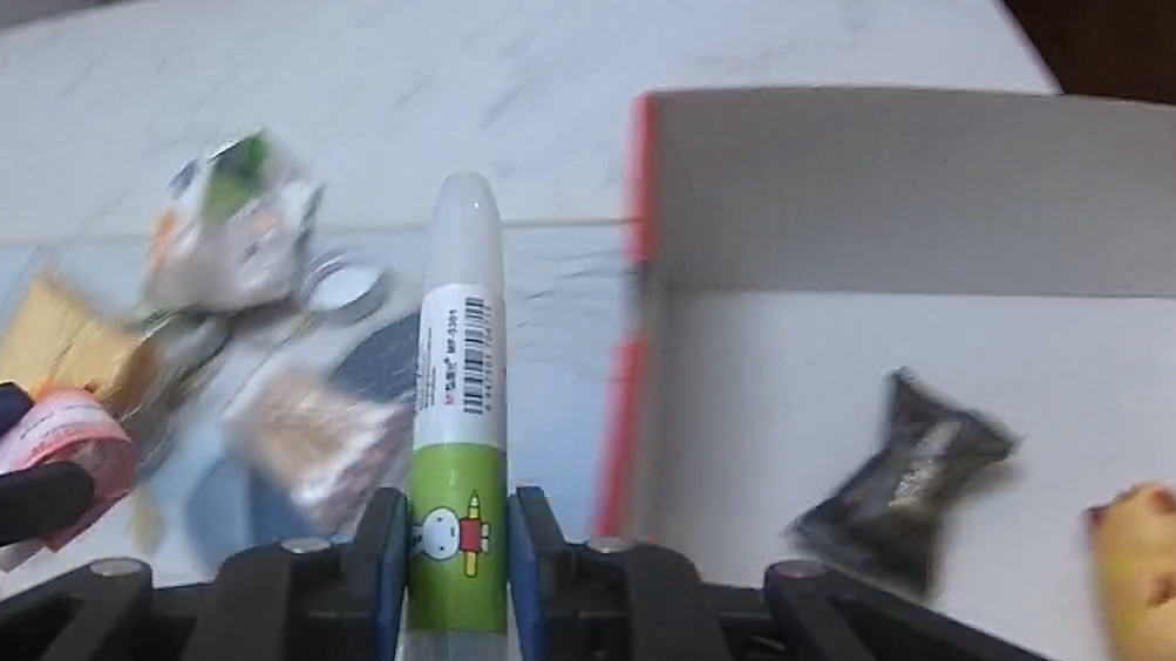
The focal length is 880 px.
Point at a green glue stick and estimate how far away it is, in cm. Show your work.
Position in the image: (455, 558)
Edges: (412, 460), (504, 460)
Size in the image = 504 - 412 = 92 px
Real size ≈ 1.5 cm
Distance from the camera = focal length × real size / size in the image = 880 × 1.5 / 92 = 14.3 cm
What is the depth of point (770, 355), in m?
0.343
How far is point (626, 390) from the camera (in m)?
0.224
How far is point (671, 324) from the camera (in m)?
0.364
